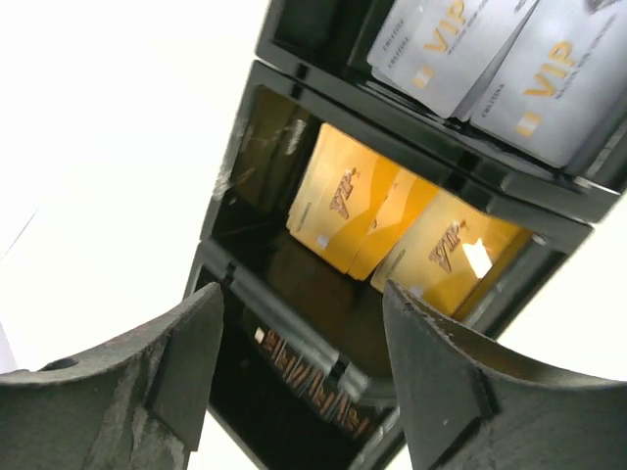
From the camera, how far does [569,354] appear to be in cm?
21.0

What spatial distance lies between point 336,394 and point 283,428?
0.046 metres

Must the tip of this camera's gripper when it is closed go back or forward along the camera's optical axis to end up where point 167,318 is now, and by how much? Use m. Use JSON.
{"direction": "back", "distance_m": 0.046}

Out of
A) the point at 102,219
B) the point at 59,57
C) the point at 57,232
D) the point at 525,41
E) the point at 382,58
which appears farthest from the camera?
the point at 57,232

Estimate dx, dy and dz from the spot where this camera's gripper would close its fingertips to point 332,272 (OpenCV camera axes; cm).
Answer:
(1.7, 0.4, 11.7)

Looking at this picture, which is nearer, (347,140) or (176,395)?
(176,395)

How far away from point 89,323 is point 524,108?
0.592 meters

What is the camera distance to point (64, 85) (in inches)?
16.68

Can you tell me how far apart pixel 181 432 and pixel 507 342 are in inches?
7.80

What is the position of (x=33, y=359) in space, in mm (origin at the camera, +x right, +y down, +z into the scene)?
(-534, 232, 724)

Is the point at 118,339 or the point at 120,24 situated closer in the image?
the point at 118,339

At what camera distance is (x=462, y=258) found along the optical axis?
22.6cm

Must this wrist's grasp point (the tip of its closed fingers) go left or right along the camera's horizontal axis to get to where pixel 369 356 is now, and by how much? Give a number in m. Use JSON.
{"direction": "right", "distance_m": 0.034}

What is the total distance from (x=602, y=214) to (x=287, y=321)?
15.9 centimetres

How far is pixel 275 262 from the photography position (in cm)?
25.0

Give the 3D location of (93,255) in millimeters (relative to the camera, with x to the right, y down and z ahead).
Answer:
(-291, 22, 504)

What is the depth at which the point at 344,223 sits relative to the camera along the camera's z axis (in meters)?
0.257

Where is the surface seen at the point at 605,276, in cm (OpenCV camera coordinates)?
(14.9, 2.0, 19.3)

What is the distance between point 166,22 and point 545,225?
1.152 feet

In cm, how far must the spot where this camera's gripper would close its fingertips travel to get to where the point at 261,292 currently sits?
8.3

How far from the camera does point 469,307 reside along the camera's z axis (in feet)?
0.674

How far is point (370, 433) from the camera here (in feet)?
0.822

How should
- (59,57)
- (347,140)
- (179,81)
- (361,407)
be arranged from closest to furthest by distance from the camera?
(347,140), (361,407), (179,81), (59,57)

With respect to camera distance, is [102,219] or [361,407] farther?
[102,219]

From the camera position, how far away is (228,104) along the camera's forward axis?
319mm

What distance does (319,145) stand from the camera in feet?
0.849

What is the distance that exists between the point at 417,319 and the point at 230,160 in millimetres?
154
